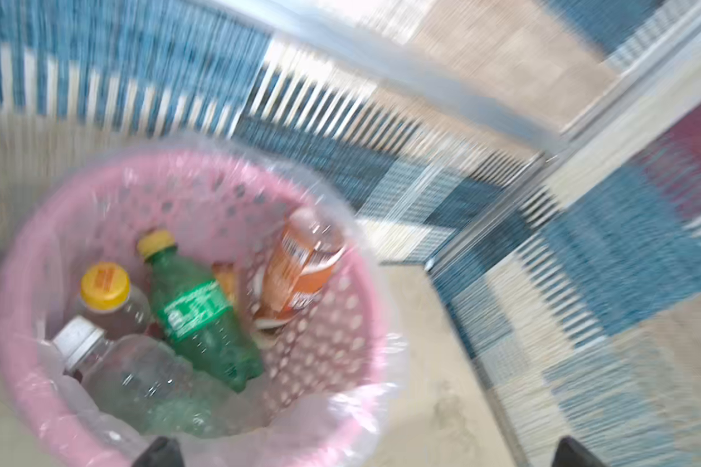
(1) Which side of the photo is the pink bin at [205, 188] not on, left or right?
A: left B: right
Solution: B
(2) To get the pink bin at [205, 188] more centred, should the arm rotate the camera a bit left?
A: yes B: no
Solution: A
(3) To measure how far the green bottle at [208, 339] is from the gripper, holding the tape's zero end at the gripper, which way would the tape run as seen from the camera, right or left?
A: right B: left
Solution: B
